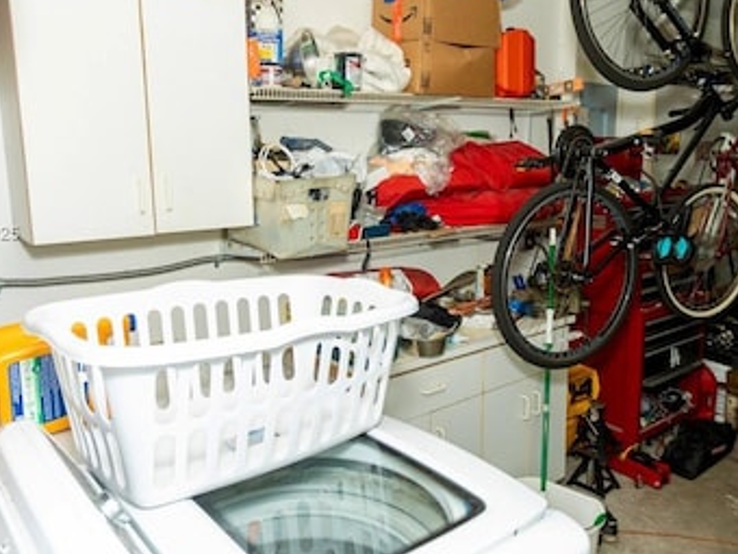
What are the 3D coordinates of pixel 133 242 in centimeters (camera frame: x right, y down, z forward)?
(-79, -13, 214)

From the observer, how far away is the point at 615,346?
3063 mm

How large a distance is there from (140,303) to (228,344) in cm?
48

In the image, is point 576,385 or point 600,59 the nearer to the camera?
point 600,59

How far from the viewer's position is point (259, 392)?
96cm

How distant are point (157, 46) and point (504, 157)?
1.43 m

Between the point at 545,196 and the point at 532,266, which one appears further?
the point at 532,266

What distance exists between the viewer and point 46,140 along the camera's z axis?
5.71 feet

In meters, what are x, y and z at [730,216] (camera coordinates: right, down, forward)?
(1.91, -0.32, 2.92)

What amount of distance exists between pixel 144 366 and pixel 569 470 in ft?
8.79

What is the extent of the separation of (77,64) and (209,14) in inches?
16.5

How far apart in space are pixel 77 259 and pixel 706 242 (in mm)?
2861

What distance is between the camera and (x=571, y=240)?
250cm

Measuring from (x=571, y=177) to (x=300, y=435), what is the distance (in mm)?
1805

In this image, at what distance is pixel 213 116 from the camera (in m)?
1.96

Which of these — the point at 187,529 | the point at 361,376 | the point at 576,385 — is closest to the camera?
the point at 187,529

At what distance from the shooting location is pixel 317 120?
2427mm

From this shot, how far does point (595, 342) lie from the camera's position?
2.60 metres

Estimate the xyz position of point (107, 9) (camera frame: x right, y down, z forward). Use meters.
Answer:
(-0.73, -0.77, 1.74)

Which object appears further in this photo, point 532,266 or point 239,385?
point 532,266

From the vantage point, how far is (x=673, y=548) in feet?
7.98

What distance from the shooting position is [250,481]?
1.05 metres

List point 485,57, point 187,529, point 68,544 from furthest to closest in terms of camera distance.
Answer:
1. point 485,57
2. point 187,529
3. point 68,544
